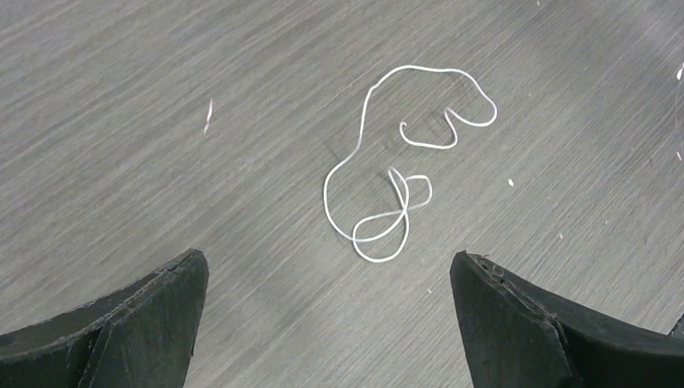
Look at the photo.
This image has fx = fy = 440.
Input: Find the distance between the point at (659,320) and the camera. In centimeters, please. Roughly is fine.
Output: 37 cm
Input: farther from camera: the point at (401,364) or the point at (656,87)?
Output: the point at (656,87)
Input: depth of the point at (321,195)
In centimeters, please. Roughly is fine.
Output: 32 cm
